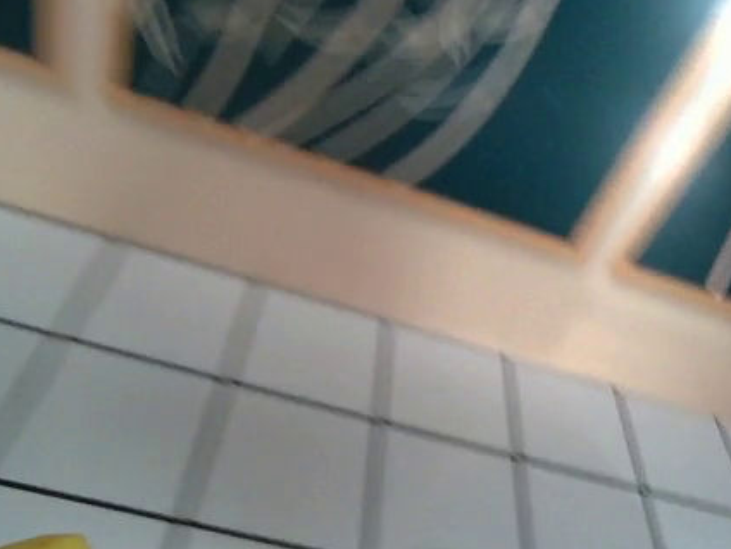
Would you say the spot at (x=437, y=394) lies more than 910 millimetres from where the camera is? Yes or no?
no
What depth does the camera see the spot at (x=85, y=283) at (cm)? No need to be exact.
It's roughly 45 centimetres from the lens.
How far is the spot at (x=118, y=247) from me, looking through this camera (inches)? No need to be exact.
19 inches from the camera.
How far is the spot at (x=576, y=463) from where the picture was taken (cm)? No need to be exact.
Looks like 46 centimetres.
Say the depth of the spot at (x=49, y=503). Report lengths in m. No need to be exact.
That's 0.34 metres.
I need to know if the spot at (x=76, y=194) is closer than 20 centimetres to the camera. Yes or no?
no
